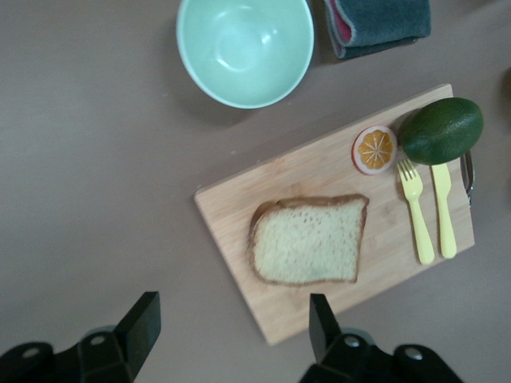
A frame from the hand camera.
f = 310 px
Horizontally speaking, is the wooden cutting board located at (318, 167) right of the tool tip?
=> Yes.
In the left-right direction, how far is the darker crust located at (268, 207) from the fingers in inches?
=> right by 1.0
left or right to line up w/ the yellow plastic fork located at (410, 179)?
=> right
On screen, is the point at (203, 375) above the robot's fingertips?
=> No.
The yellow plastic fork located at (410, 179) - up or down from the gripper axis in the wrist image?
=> up
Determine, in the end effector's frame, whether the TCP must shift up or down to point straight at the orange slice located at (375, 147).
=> up
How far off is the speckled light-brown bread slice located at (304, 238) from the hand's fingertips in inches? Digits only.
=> 8.4
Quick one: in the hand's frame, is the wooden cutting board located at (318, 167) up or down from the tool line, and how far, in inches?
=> up by 2.6
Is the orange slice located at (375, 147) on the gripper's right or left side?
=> right
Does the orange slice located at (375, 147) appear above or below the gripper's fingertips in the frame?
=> Above.
